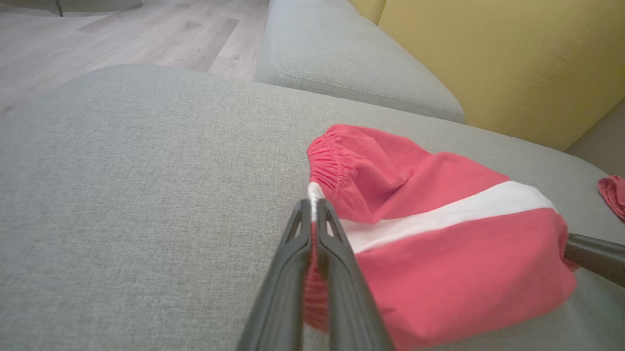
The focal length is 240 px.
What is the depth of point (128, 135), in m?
0.216
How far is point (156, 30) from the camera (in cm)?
137.5
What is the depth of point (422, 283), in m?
0.121
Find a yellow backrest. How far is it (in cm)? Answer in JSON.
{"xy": [526, 56], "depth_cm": 53.8}
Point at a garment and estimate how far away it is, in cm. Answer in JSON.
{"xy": [456, 232], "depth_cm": 13.7}
